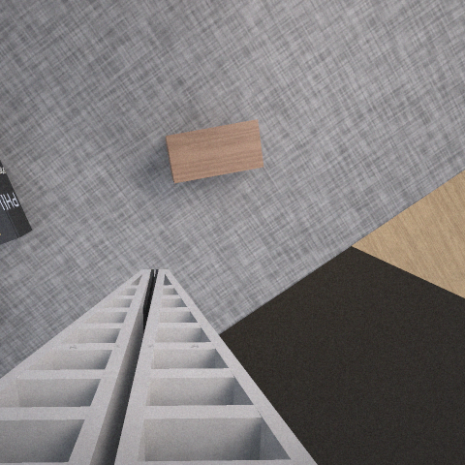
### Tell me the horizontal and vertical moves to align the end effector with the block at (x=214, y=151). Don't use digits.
Right three centimetres, up six centimetres

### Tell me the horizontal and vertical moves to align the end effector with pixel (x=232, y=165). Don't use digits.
Right four centimetres, up five centimetres

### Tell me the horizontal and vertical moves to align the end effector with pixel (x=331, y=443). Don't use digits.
Right nineteen centimetres, down twenty-nine centimetres

